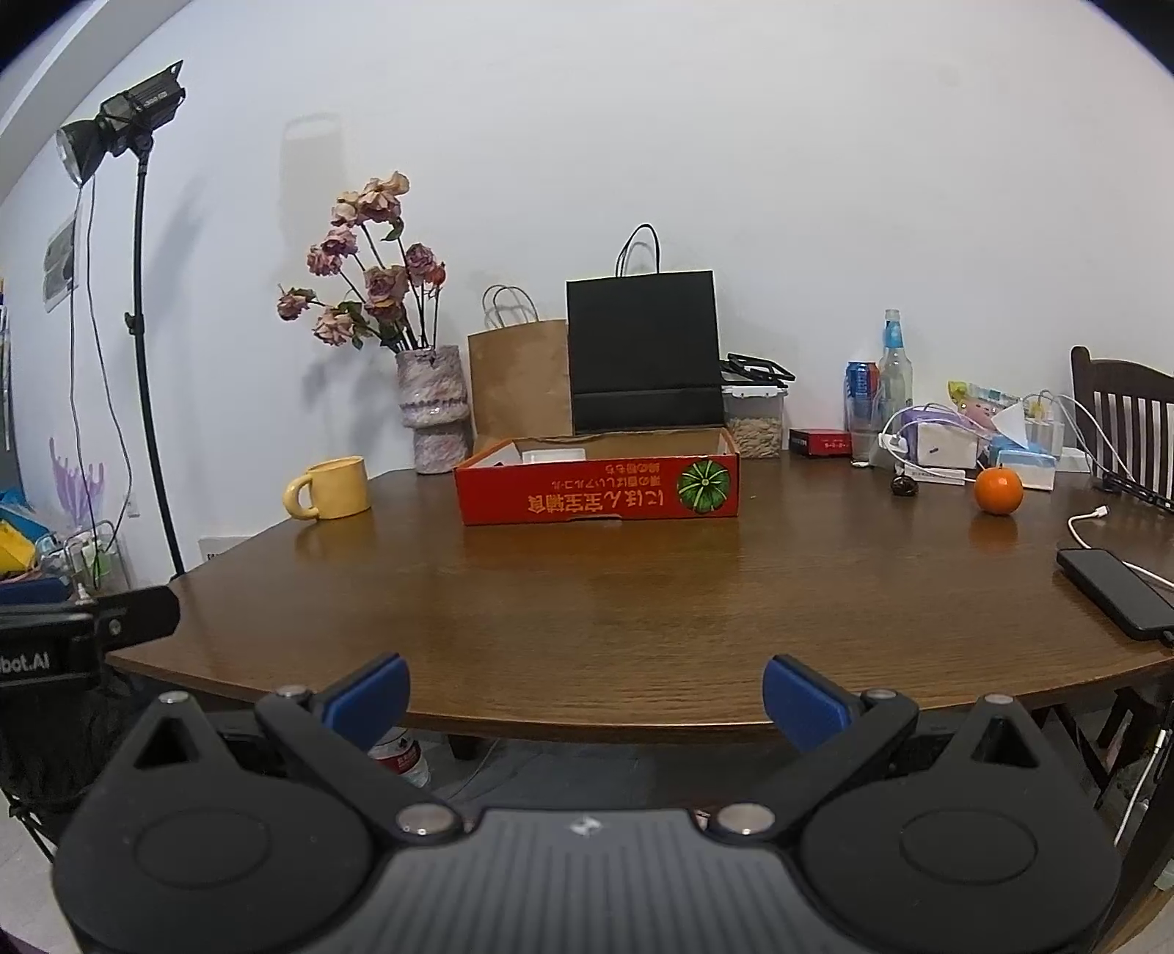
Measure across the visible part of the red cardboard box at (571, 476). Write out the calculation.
Physical size ≈ 32.2 cm
Edges: (456, 481), (738, 471)
Apparent size = √((738 - 456)² + (481 - 471)²) = 282 px
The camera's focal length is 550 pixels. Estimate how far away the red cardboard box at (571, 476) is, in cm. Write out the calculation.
Distance = focal length · physical size / apparent size = 550 · 32.2 / 282 = 62.8 cm
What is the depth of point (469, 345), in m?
1.001
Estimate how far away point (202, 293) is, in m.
1.100
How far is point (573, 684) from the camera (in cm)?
31.8
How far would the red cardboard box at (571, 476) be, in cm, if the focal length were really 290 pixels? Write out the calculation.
Distance = focal length · physical size / apparent size = 290 · 32.2 / 282 = 33.1 cm
